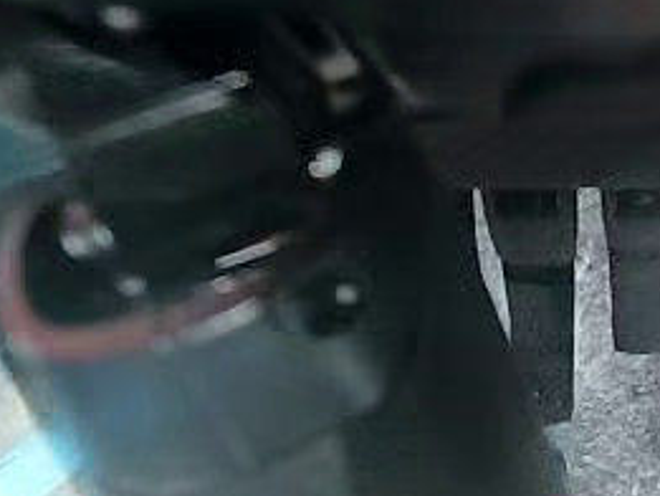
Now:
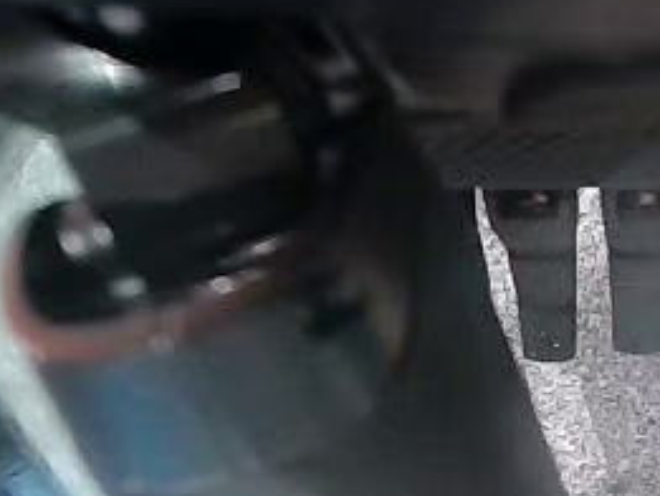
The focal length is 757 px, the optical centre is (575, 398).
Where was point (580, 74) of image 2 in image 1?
on the gripper
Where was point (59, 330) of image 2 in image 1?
on the gripper
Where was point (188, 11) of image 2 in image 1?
on the gripper
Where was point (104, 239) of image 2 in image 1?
on the gripper
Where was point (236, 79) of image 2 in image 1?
on the gripper
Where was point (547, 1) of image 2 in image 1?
on the gripper
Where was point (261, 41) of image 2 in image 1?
on the gripper
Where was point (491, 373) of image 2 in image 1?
on the gripper
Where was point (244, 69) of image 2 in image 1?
on the gripper
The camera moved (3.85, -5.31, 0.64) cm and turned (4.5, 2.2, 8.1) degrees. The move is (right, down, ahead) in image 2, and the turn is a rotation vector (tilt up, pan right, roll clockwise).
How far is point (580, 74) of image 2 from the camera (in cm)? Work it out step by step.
In image 1: it moves with the camera, so can't triangulate
Depth ≈ 5.5 cm
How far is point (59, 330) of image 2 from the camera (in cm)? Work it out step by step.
In image 1: it moves with the camera, so can't triangulate
Depth ≈ 5.1 cm
